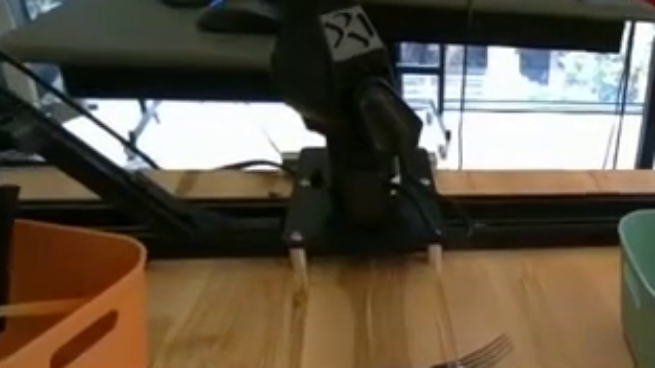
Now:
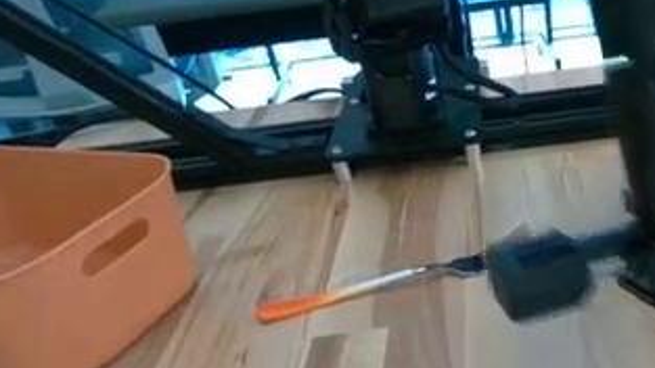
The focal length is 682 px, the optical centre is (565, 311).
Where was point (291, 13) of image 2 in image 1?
[223, 74]
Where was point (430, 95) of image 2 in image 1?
[394, 191]
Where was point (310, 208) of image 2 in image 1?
[265, 295]
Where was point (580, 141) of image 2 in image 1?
[534, 248]
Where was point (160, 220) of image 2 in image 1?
[128, 310]
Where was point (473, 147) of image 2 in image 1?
[436, 247]
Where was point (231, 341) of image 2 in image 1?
out of view
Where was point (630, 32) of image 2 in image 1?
moved
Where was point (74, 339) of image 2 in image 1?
out of view
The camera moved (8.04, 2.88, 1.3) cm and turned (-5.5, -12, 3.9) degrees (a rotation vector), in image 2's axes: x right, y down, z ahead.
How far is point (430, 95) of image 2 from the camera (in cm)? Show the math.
In image 1: (394, 191)
Lens distortion: small
Without the rotation = (394, 191) rotated by (5.5, 12, -3.9) degrees = (528, 134)
Shift in x = 528 − 430 = 98 px
Pixels from centre = 528 − 565 = -37 px
Depth = (focal length × move right − pixels from centre × move ahead) ÷ shift = (682 × 8.04 − (-37) × 1.3) ÷ 98 = (5483.28 − (-48.1)) ÷ 98 = 5531.38 ÷ 98 = 56.4 cm
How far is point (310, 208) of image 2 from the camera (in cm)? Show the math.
In image 1: (265, 295)
Lens distortion: small
Without the rotation = (265, 295) rotated by (5.5, 12, -3.9) degrees = (420, 247)
Shift in x = 420 − 310 = 110 px
Pixels from centre = 420 − 565 = -145 px
Depth = (focal length × move right − pixels from centre × move ahead) ÷ shift = (682 × 8.04 − (-145) × 1.3) ÷ 110 = (5483.28 − (-188.5)) ÷ 110 = 5671.78 ÷ 110 = 51.6 cm
